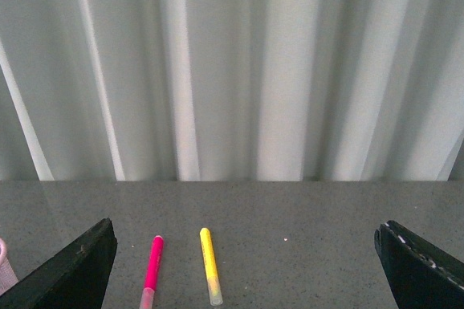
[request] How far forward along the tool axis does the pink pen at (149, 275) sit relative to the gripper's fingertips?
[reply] 0.218 m
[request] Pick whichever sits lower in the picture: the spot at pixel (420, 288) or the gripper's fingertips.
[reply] the spot at pixel (420, 288)
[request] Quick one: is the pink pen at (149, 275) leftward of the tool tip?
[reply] yes
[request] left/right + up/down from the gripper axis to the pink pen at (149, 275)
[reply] left by 0.097 m, down by 0.285 m
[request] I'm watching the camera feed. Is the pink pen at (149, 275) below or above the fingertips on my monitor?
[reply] below
